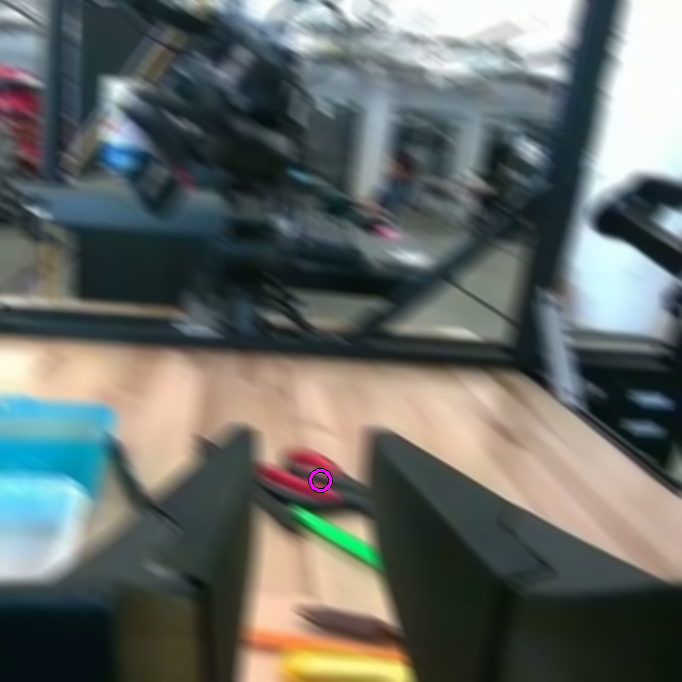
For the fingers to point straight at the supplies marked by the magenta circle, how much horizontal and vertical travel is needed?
Right 0.04 metres and down 0.19 metres.
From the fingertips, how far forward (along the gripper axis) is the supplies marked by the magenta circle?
0.29 metres.
